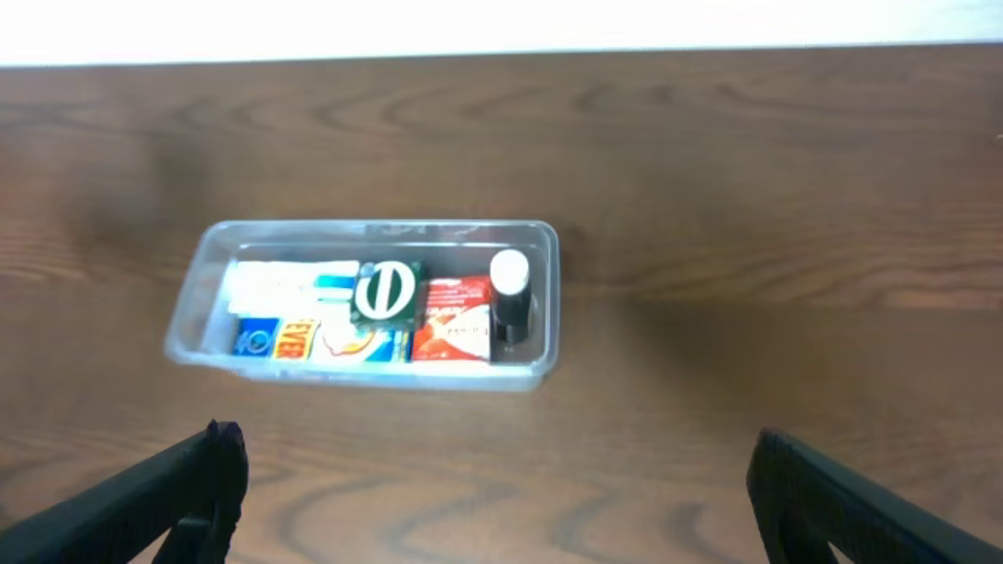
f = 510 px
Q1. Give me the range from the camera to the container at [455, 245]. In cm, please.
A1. 46.8 cm.

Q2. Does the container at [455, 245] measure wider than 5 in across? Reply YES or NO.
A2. YES.

